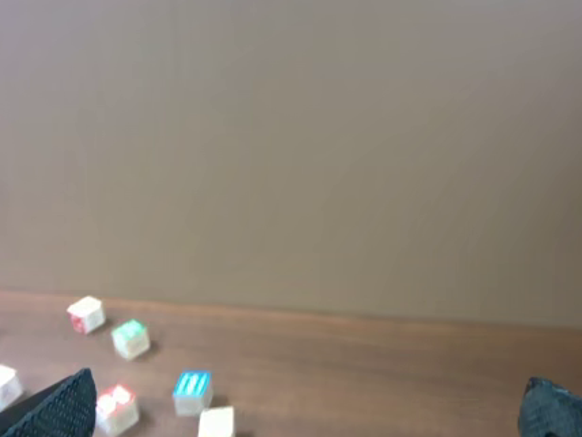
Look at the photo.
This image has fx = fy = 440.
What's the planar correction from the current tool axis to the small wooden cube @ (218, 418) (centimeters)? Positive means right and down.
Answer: (-8, 25)
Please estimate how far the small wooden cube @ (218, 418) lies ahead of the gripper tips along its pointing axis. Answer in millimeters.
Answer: 223
